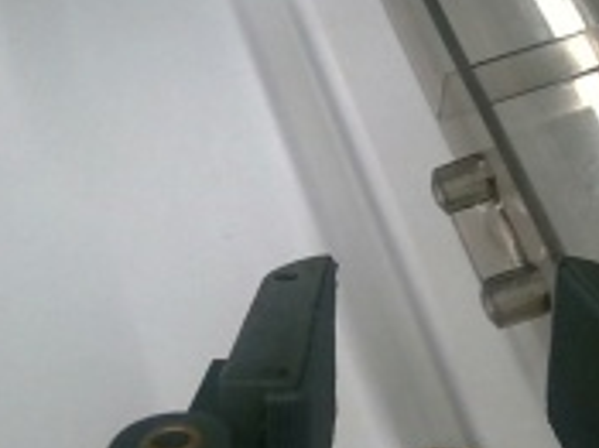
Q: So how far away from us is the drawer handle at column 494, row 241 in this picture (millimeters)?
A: 140 mm.
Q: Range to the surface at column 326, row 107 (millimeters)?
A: 212 mm.
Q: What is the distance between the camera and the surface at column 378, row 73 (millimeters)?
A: 217 mm.
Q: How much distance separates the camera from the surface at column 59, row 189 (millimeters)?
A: 202 mm.
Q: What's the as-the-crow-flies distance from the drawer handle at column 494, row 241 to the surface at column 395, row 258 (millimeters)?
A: 54 mm.
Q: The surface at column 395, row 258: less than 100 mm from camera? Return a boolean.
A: False
